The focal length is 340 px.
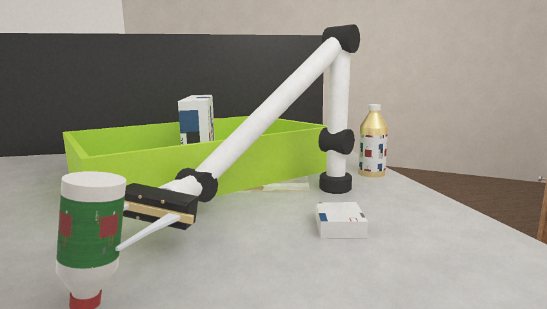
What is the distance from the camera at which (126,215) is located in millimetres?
482

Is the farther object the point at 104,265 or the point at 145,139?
the point at 145,139

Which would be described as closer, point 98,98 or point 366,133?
point 366,133

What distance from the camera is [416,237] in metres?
0.537

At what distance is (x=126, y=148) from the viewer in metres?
0.986

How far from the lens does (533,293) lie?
39.5cm

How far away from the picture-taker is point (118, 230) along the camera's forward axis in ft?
1.151

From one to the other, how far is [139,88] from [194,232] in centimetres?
93.5

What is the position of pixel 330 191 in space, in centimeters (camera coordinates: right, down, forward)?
(12.4, 8.1, 74.3)

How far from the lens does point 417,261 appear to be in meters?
0.466

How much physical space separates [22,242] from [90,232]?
319 millimetres

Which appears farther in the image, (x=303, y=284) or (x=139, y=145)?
(x=139, y=145)

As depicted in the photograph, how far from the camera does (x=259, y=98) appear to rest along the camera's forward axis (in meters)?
1.424

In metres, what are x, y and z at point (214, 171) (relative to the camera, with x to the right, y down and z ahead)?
(-0.108, 0.031, 0.623)

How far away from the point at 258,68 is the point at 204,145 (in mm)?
773

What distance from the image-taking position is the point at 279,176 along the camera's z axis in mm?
834

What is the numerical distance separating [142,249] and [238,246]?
14.5cm
